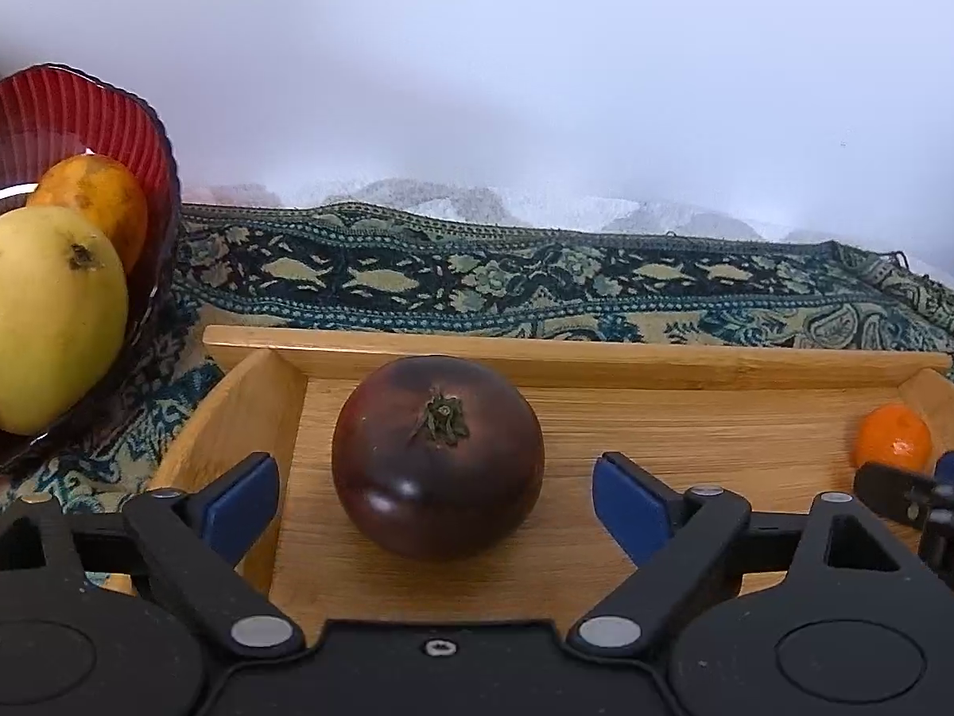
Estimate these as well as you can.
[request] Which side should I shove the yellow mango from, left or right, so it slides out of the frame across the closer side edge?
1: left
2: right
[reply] 2
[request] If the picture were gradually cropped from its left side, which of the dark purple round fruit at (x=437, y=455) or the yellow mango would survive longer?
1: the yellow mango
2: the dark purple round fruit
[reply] 2
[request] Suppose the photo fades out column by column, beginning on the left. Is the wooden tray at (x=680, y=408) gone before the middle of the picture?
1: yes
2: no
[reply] 2
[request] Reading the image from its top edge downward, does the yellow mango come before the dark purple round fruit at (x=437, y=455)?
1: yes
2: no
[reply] 1
